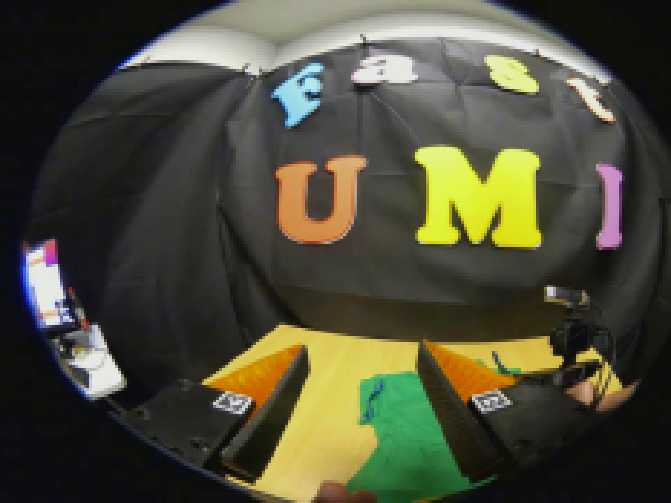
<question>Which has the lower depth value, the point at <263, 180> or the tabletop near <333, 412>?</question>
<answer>Pretty sure it's the tabletop near <333, 412>.</answer>
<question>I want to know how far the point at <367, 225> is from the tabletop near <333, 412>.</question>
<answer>Straight line: 494 millimetres.</answer>
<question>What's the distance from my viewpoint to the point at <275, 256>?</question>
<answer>Roughly 670 millimetres from the viewpoint.</answer>
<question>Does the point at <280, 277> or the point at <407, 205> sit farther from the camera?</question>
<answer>The point at <280, 277> is deeper.</answer>
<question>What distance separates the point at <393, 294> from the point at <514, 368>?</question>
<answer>It's about 404 millimetres.</answer>
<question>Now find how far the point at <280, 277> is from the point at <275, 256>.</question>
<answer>About 77 millimetres, straight-line.</answer>
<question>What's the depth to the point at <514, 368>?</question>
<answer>Roughly 335 millimetres.</answer>
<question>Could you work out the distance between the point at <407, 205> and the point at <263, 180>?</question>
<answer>About 461 millimetres, straight-line.</answer>
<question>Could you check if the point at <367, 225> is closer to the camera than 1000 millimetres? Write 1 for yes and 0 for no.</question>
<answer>1</answer>
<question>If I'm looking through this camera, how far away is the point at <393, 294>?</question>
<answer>Depth: 557 millimetres.</answer>
